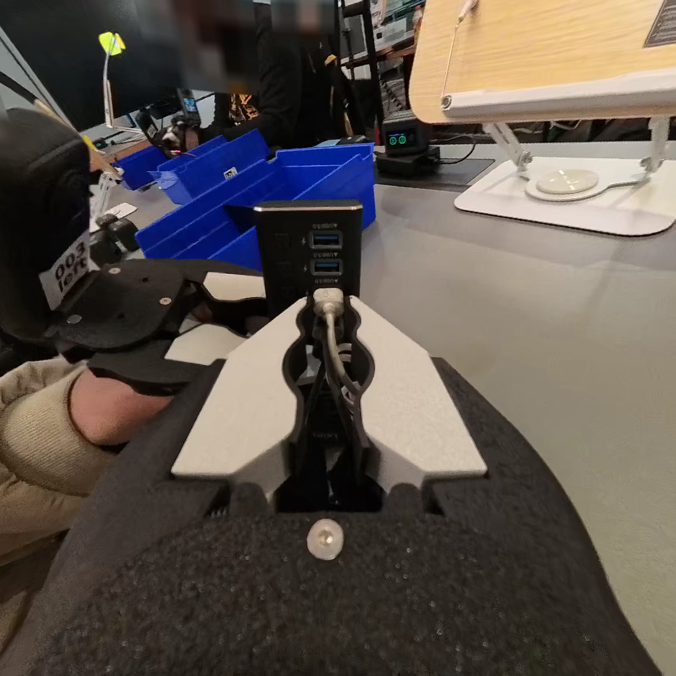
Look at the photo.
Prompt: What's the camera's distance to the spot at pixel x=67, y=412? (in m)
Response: 0.188

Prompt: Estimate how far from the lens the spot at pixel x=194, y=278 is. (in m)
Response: 0.189

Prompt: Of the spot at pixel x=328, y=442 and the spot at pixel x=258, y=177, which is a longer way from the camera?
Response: spot at pixel x=258, y=177

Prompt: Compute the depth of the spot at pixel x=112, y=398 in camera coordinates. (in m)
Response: 0.179

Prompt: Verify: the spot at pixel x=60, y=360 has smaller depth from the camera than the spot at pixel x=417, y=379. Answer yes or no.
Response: no

